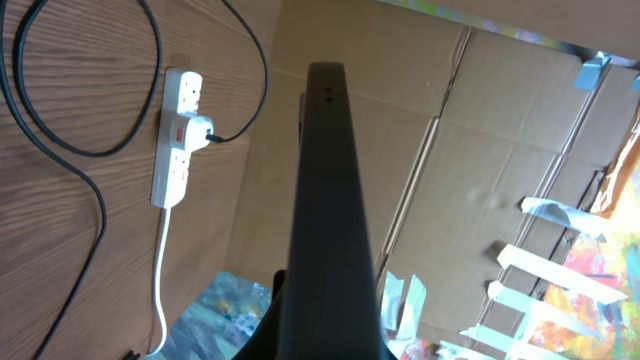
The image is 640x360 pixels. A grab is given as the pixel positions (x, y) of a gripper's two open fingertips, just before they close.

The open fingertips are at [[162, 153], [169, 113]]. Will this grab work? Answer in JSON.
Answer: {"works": false, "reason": "slips"}

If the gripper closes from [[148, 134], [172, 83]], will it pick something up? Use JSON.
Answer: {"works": false, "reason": "misses"}

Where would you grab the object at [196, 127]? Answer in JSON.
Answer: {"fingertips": [[201, 154], [213, 116]]}

